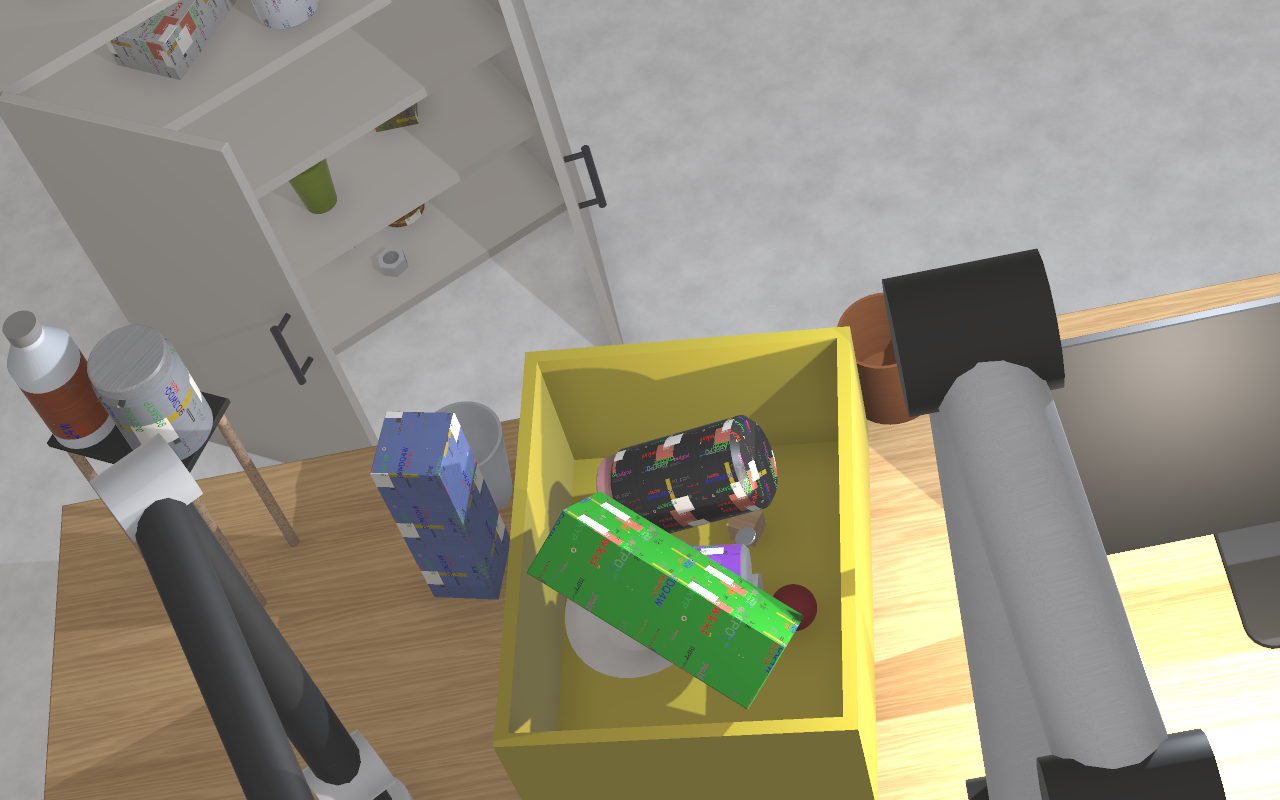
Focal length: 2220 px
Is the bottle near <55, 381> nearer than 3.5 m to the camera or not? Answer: Yes.
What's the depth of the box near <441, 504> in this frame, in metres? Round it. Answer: 2.0
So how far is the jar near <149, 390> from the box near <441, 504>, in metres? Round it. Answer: 0.3
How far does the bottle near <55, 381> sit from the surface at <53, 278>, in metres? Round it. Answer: 1.6
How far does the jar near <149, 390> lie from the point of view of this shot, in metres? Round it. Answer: 1.9
